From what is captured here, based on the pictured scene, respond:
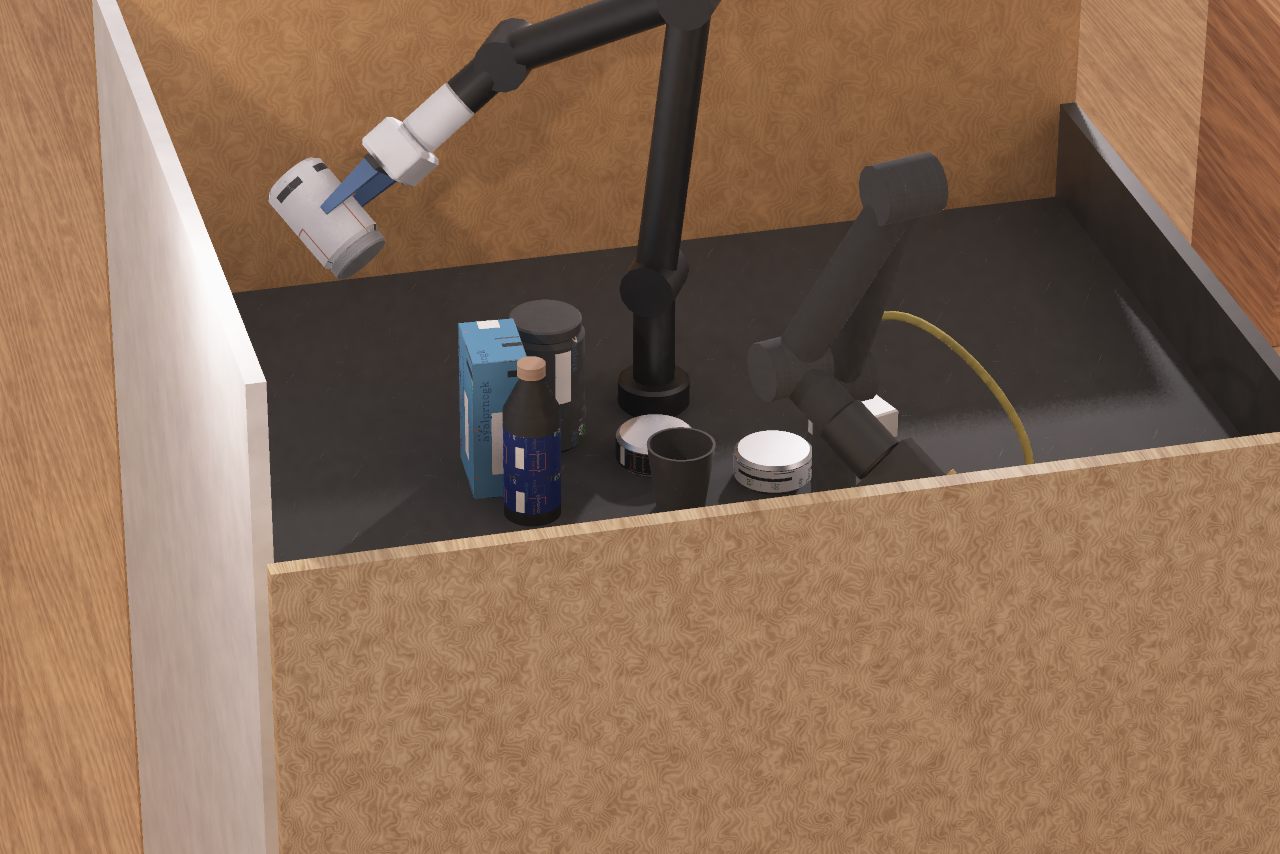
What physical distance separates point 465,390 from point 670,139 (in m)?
0.34

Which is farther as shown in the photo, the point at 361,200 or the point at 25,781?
the point at 25,781

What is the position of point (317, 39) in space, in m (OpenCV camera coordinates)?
(-0.363, -0.436, 5.124)

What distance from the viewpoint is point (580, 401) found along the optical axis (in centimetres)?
490.0

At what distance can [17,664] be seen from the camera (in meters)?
6.17

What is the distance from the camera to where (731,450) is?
492.3 centimetres

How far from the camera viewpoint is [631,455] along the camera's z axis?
15.951 ft

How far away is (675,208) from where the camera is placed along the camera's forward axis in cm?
486.7

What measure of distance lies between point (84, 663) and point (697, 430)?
1.63m

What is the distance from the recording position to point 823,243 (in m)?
5.35

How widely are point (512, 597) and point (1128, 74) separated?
3737 millimetres

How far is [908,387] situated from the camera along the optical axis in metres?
5.05

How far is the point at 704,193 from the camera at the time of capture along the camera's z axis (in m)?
5.35

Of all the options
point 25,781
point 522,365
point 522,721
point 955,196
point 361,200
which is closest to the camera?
point 522,721

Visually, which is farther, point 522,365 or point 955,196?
point 955,196

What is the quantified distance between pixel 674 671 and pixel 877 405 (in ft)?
2.12

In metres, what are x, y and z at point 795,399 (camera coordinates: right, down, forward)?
(0.155, -0.027, 4.548)
